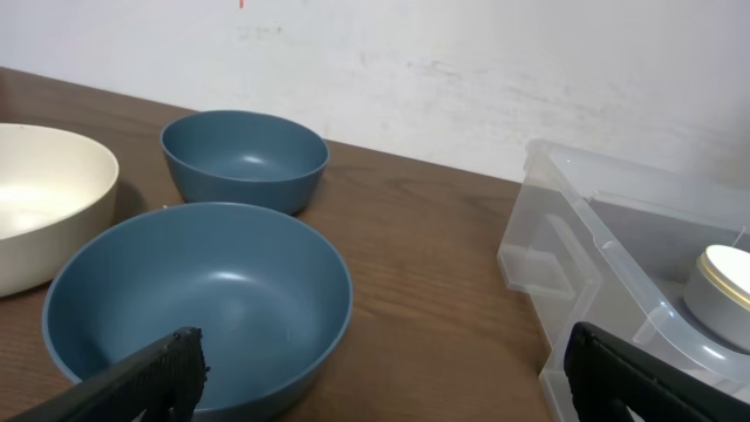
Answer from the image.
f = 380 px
The gripper's remaining advance to be level with the blue bowl at (246, 157) is 38.6 centimeters.
The gripper's remaining advance to be level with the white bowl at (59, 168) is 25.5 centimeters.
The gripper's remaining advance to be level with the container at (605, 246) is 13.8 centimeters.
To line the gripper up with the blue bowl at (246, 157), it needs to move 16.4 centimeters to the left.
The side offset from the fingertips to the white bowl at (59, 168) works out to 29.2 centimeters to the left.
To line up with the container at (605, 246), the gripper must shift right.
